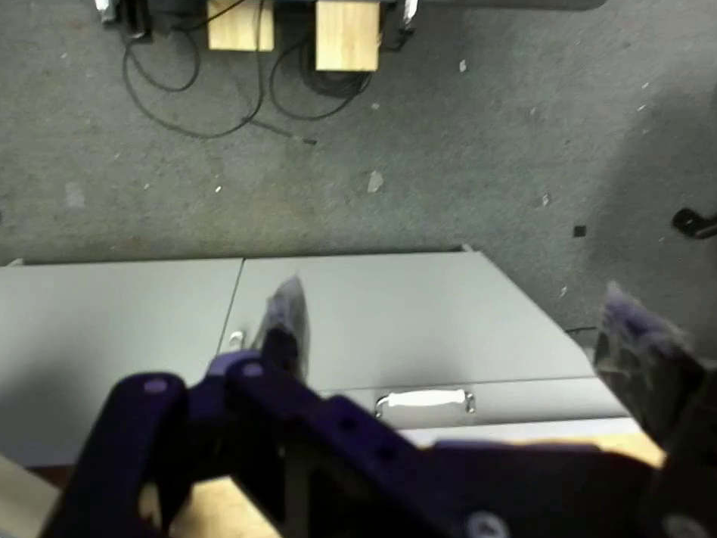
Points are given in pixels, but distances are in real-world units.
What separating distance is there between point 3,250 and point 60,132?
0.423m

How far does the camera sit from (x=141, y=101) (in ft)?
5.226

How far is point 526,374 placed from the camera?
1.008m

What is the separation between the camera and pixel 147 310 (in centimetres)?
124.8

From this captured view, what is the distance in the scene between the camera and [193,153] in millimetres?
1652

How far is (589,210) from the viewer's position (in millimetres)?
1844

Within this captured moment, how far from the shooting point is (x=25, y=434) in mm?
829

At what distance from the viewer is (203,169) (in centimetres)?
167.1

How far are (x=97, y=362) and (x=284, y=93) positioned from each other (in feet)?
3.138

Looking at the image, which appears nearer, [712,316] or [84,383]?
[84,383]

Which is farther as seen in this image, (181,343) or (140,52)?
(140,52)

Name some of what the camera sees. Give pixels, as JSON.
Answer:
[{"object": "white handle", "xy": [426, 398]}]

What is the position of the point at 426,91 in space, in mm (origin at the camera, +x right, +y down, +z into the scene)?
(201, -532, 1672)

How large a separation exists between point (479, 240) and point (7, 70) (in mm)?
1488

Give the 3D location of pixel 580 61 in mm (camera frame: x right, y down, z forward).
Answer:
(662, -620, 1693)

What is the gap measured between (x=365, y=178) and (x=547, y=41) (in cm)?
66.3

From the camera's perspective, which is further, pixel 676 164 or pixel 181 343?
pixel 676 164

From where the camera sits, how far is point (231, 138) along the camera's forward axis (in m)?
1.652
